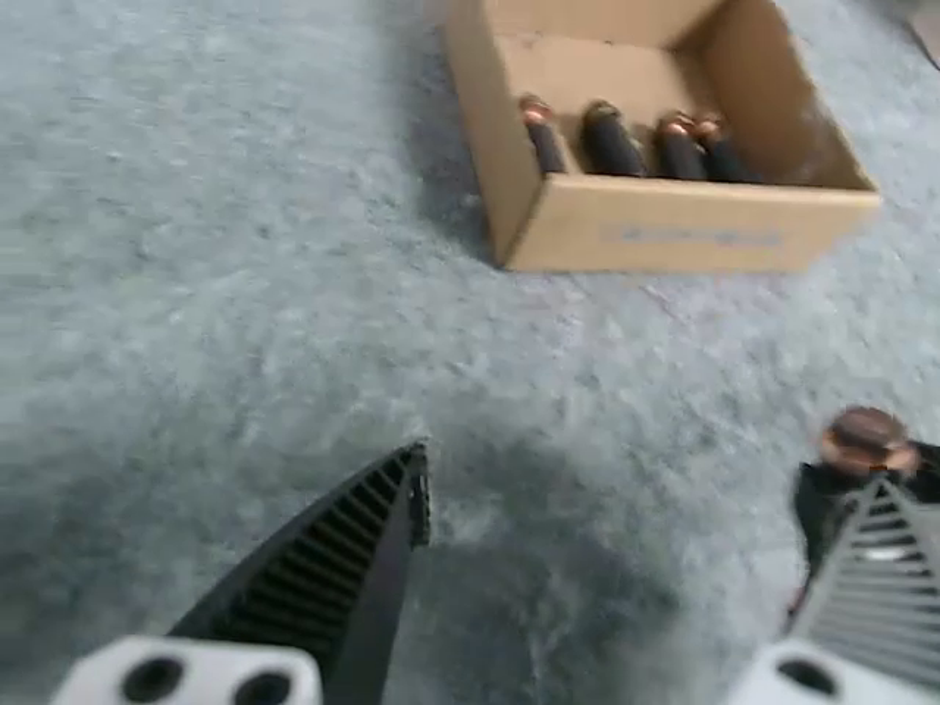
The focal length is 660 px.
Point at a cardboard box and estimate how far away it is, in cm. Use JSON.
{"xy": [654, 58], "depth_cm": 36.8}
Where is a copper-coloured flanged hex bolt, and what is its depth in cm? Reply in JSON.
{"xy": [867, 441], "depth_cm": 14.6}
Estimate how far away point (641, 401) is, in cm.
25.6
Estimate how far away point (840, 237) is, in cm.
28.8
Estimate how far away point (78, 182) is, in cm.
24.1
